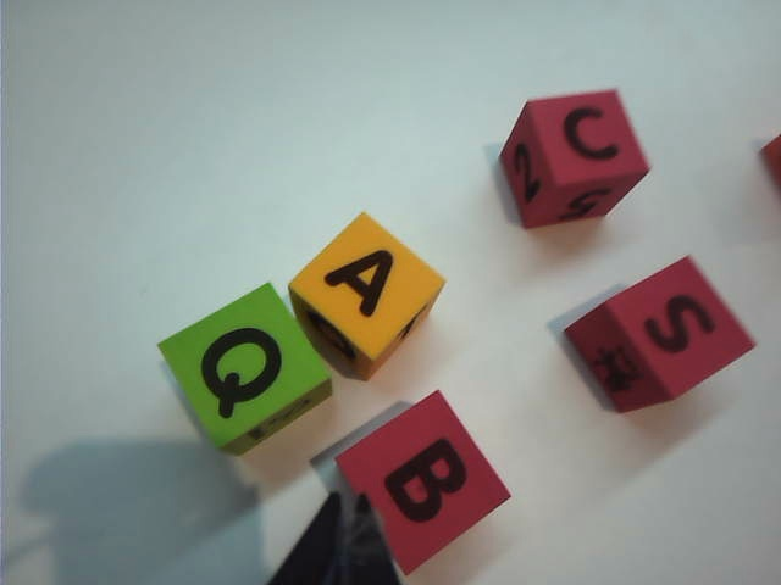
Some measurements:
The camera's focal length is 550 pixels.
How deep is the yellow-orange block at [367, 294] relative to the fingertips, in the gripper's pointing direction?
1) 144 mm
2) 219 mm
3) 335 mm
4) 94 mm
1)
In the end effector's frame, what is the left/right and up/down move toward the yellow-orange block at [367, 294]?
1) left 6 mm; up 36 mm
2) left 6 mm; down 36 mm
2)
